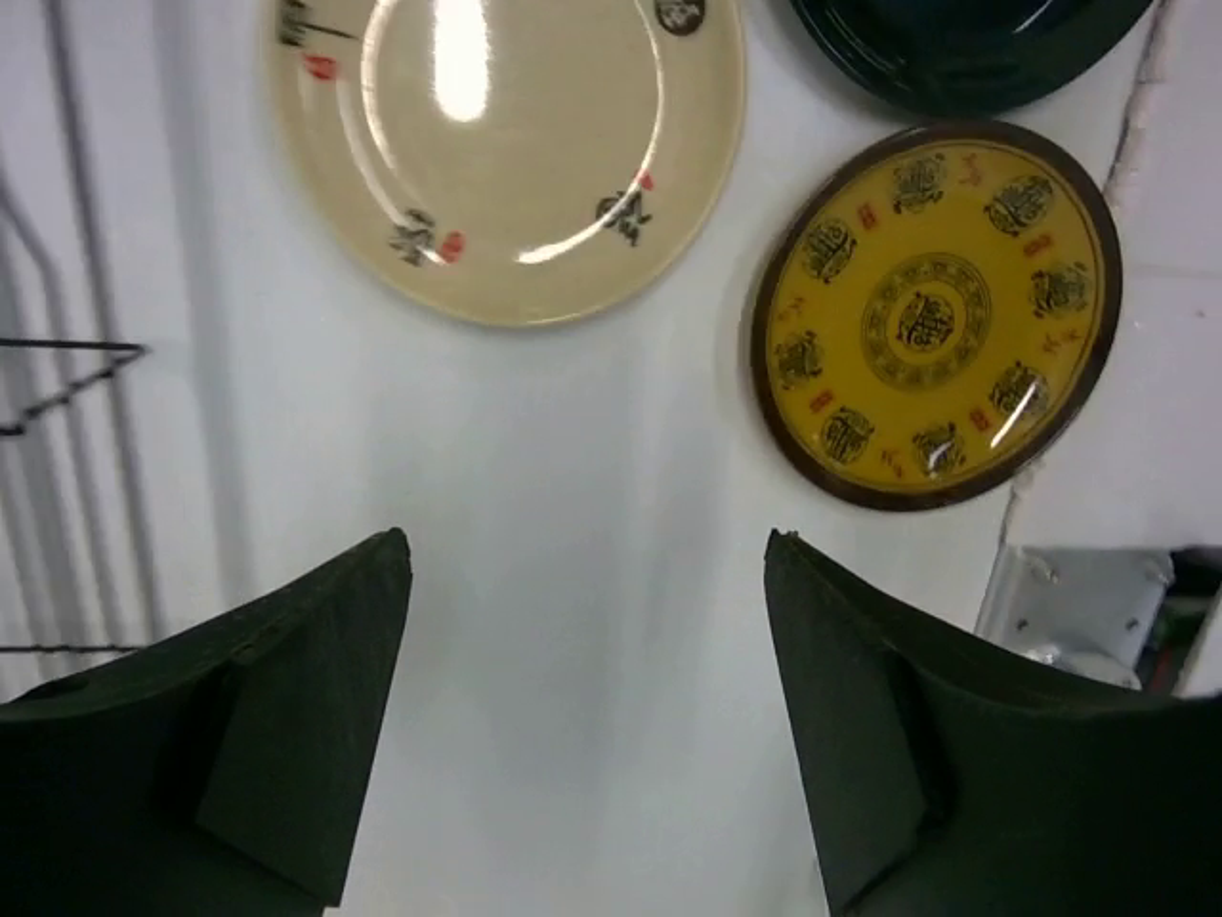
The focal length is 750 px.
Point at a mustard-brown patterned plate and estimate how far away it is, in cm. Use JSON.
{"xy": [940, 297], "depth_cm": 29.4}
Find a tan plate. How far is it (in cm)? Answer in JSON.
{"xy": [516, 157], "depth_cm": 25.5}
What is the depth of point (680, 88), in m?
0.252
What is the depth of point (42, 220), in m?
0.245
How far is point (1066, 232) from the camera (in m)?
0.286
